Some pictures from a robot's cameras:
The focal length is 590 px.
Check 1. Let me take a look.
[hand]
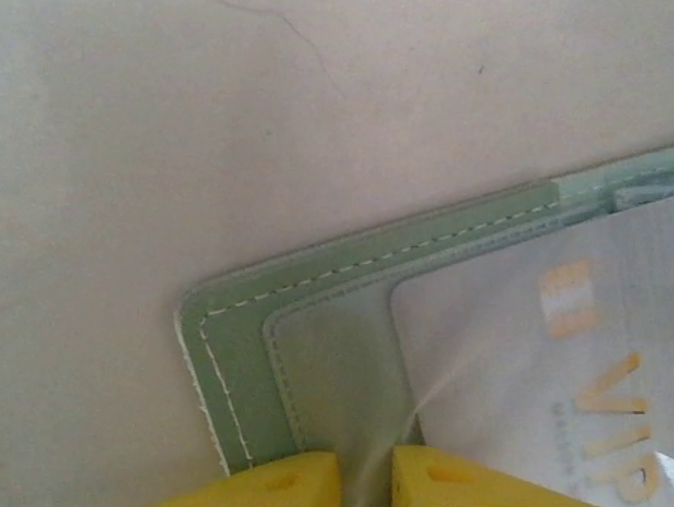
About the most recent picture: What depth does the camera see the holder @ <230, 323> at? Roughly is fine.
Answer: I'd say 3 inches.
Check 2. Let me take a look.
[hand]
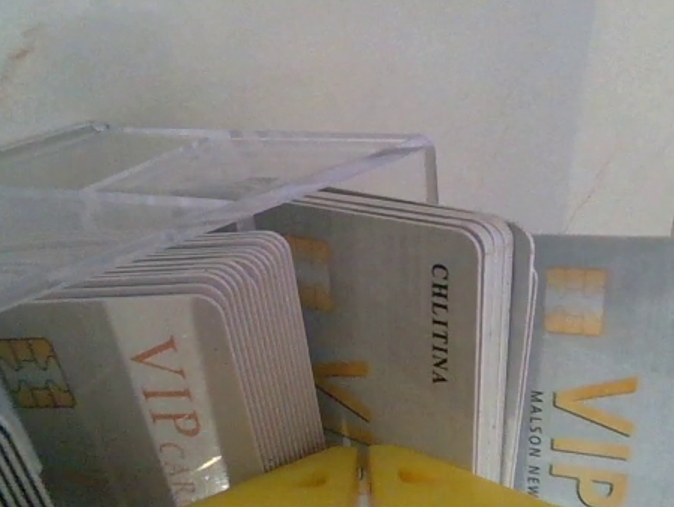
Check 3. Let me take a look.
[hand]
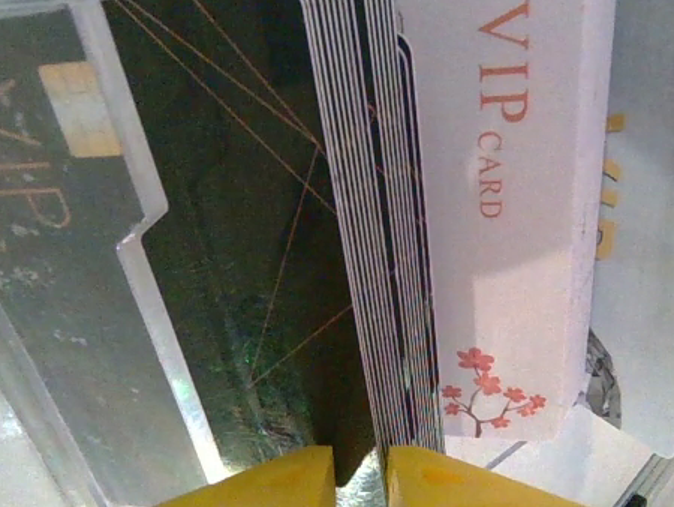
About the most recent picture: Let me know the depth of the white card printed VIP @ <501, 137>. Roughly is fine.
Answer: Somewhere near 3 inches.
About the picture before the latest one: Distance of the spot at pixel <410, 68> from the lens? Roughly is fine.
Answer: Close to 7 inches.
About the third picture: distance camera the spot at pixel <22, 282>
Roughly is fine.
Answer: Approximately 4 inches.
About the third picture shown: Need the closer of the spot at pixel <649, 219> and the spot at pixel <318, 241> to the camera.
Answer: The spot at pixel <318, 241> is closer.
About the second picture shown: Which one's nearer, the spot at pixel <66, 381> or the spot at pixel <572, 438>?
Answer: The spot at pixel <66, 381> is nearer.
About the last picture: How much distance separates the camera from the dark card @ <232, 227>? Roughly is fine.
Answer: Roughly 3 inches from the viewpoint.
